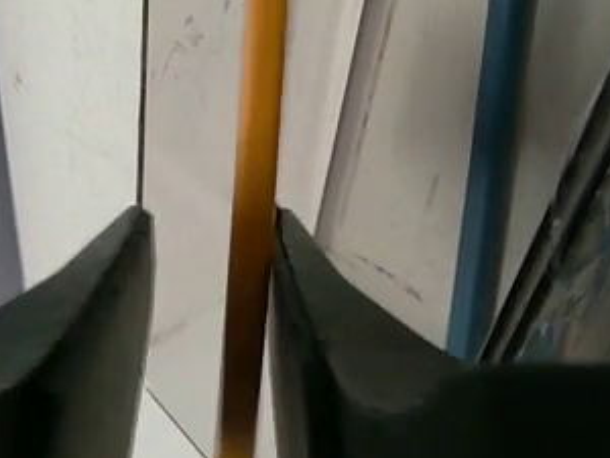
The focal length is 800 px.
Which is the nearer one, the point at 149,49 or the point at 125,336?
the point at 125,336

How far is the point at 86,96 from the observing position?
29.7 centimetres

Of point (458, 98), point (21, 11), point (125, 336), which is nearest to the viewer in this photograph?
point (125, 336)

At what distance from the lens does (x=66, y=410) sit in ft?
0.25

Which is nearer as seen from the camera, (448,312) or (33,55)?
(448,312)

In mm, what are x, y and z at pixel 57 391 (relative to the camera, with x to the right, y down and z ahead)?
(-23, 15, 73)

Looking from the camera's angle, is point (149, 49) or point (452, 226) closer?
point (452, 226)

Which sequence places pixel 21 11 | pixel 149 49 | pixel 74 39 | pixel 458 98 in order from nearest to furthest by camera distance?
pixel 458 98, pixel 149 49, pixel 74 39, pixel 21 11

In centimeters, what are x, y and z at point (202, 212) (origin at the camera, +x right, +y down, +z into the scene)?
(-3.5, -0.6, 26.7)

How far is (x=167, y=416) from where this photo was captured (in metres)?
0.36

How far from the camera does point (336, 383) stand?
74mm

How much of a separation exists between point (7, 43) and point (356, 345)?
295mm

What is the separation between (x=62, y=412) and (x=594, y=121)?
0.358 feet

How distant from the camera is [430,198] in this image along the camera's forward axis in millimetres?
186

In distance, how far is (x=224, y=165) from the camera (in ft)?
0.81

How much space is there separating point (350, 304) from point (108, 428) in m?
0.03

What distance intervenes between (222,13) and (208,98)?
3.1 centimetres

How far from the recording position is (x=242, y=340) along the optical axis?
13.5 cm

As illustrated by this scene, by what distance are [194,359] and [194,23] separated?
0.14 metres

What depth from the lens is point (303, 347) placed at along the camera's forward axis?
3.44 inches

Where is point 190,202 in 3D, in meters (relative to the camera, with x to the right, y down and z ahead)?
(-0.040, -0.009, 0.271)

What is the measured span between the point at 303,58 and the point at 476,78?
0.153 feet

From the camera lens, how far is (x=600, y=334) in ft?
0.54
